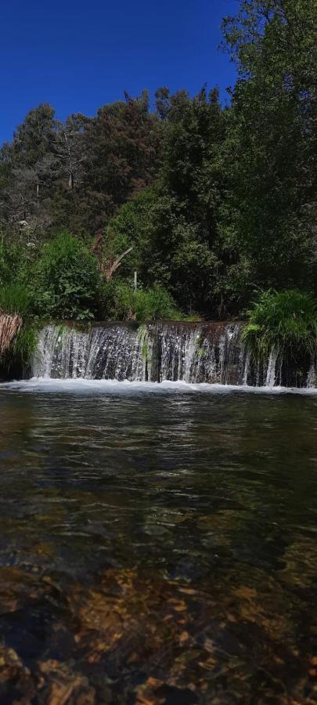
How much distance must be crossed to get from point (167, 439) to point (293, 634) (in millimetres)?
2955

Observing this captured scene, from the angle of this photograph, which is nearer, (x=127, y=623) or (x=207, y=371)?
(x=127, y=623)

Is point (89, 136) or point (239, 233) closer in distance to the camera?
point (239, 233)

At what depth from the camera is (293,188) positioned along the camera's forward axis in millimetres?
14359

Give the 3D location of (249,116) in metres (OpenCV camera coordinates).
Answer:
(2.69, -6.98, 14.37)

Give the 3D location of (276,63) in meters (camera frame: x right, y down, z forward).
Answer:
(3.14, -7.68, 12.89)

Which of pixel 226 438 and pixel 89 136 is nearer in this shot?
pixel 226 438

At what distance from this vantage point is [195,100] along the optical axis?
20000 millimetres

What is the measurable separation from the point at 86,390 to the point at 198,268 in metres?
11.0

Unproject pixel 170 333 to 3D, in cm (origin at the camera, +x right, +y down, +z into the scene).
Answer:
(28, -45, 1143)

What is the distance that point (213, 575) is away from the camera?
2.06 metres

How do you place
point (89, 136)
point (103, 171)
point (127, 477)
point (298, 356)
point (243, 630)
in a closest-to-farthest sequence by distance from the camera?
point (243, 630)
point (127, 477)
point (298, 356)
point (103, 171)
point (89, 136)

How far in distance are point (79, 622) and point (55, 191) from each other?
49.6 m

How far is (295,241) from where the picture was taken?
15.1 meters

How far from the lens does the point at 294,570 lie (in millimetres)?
2119

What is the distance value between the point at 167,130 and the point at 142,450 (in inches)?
739

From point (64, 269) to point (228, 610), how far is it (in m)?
12.0

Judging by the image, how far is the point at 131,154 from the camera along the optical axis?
129ft

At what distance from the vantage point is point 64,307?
1295cm

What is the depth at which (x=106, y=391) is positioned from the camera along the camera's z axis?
8914mm

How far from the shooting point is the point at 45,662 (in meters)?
1.53

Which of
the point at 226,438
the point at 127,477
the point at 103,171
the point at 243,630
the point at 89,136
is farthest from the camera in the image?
the point at 89,136

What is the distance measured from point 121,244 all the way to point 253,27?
1172 centimetres
